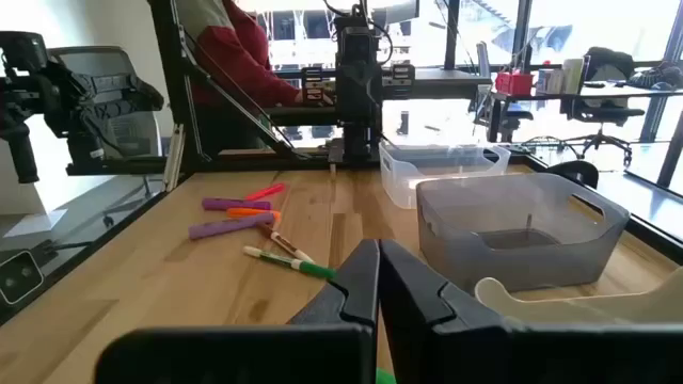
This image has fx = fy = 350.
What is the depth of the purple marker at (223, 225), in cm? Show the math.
Actual size ~ 12.0 cm
Edges: (188, 233), (273, 216)
Size in the image = sqrt((273 - 188)**2 + (233 - 216)**2) = 87 px
Depth = focal length * actual size / size in the image = 350 * 12.0 / 87 = 48.3 cm
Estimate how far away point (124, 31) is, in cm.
297.7
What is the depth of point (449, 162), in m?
0.70
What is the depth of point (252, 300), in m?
0.36
